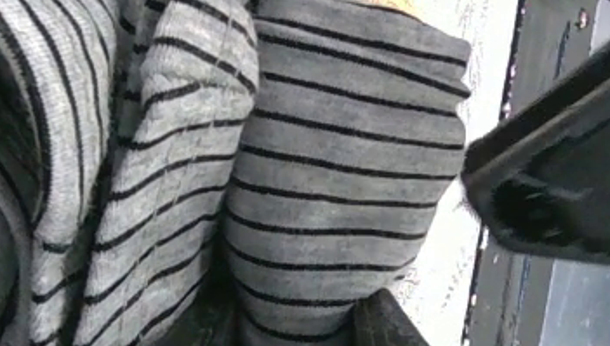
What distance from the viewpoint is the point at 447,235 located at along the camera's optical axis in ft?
0.892

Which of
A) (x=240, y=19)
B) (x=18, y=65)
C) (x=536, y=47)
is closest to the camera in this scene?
(x=18, y=65)

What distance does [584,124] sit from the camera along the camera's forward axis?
0.362ft

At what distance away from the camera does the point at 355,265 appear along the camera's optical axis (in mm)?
122

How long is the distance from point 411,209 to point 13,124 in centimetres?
6.4

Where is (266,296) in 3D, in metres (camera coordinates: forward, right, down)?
(0.120, -0.006, 0.020)

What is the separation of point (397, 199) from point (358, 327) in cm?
2.3

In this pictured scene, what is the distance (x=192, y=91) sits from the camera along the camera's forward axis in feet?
0.331

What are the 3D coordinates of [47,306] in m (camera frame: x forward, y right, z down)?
(0.089, -0.031, 0.016)

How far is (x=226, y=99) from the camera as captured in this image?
0.107m

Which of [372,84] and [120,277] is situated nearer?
[120,277]

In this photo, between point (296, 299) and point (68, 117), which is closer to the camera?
point (68, 117)

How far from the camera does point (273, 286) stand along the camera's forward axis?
0.392 ft

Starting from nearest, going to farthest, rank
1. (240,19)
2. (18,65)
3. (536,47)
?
(18,65)
(240,19)
(536,47)

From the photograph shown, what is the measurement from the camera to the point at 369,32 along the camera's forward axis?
0.389 ft

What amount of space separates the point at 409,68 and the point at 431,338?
0.569ft

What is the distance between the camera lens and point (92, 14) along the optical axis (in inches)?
3.67

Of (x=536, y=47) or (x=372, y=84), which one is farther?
(x=536, y=47)

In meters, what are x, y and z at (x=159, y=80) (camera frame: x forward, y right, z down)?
(0.096, -0.019, -0.012)

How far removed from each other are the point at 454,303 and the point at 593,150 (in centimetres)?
18.5

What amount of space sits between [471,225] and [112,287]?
0.218 meters

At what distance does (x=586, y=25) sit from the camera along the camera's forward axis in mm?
386
